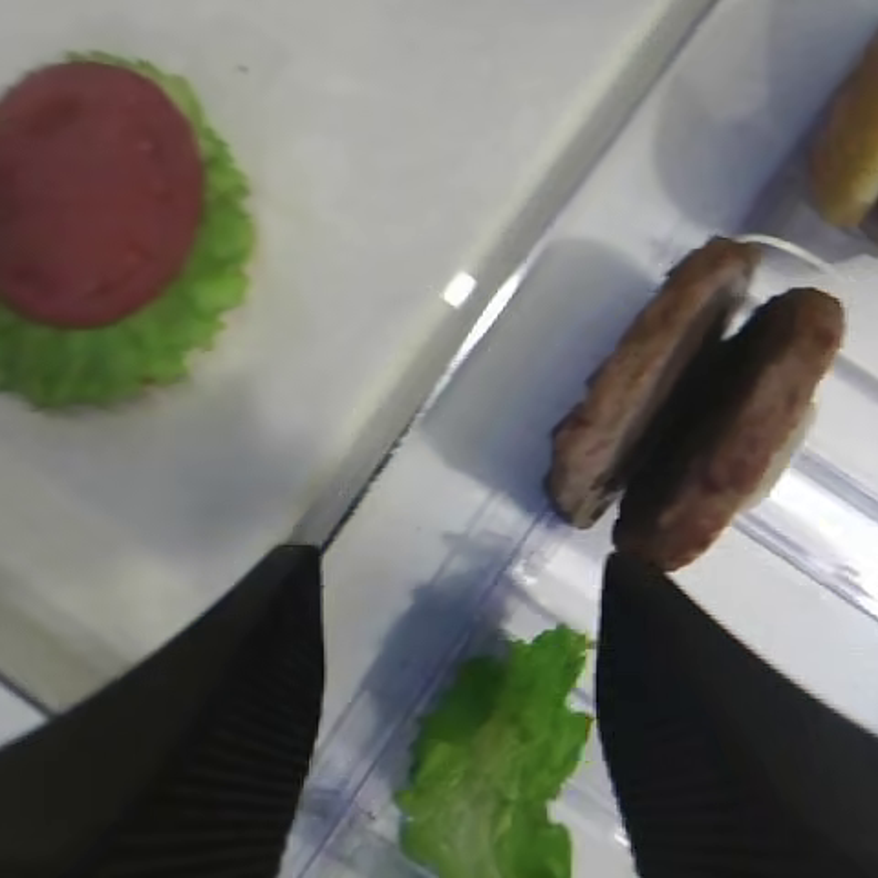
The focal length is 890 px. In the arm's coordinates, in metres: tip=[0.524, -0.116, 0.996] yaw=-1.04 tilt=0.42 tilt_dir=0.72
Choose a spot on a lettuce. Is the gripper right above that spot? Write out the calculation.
Lettuce: pixel (502, 739)
Spot straight below the gripper: (511, 503)
Error right in the image ≈ 0.000 m
Error up in the image ≈ -0.061 m
Image right, in the arm's axes = (cos(yaw), sin(yaw)) = (cos(-1.04), sin(-1.04)) = (0.506, -0.862)
Image up, in the arm's axes = (-sin(yaw), cos(yaw)) = (0.862, 0.506)
Move = error right × image right + error up × image up = 0.000 × (0.506, -0.862) + (-0.061) × (0.862, 0.506) = (-0.053, -0.031) m
New position = tip + move = (0.524, -0.116) + (-0.053, -0.031) = (0.471, -0.147) m
Distance to move = √((-0.053)² + (-0.031)²) = 0.061 m
Lined up (within 0.02 m)? 0.061 ≥ 0.02, so no
